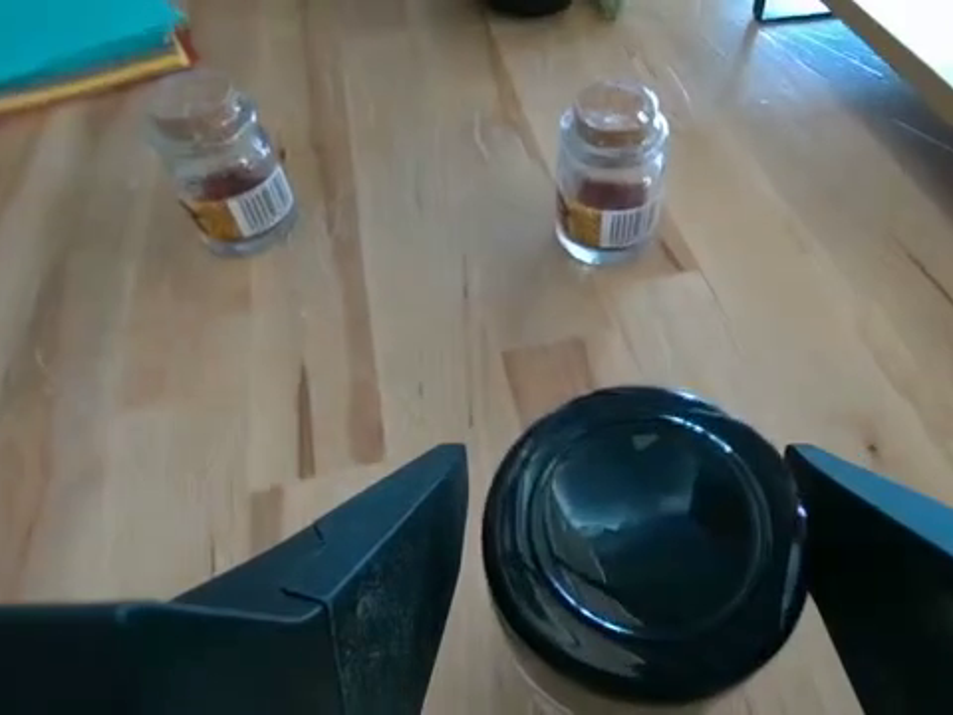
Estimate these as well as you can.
To slide the dark lid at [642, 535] to the horizontal centre of the photo, which way should it move, left or right? -> left
If this photo were flipped top to bottom, which half would the dark lid appear in, right or left? -> right
